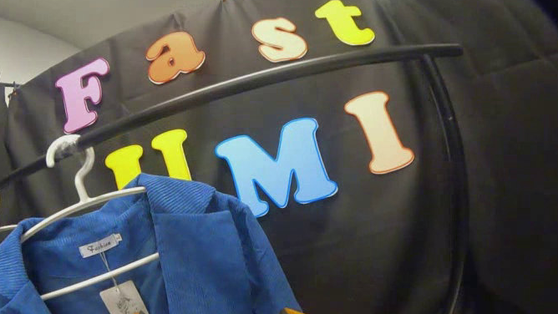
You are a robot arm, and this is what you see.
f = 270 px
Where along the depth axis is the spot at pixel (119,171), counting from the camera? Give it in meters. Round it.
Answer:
around 0.85 meters
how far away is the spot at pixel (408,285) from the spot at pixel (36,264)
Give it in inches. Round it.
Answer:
around 42 inches
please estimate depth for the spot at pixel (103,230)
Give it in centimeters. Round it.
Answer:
around 25 centimeters
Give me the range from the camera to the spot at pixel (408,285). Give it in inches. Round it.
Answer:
around 32 inches
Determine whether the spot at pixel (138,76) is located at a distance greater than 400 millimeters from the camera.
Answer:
yes
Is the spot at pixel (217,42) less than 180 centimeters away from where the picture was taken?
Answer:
yes
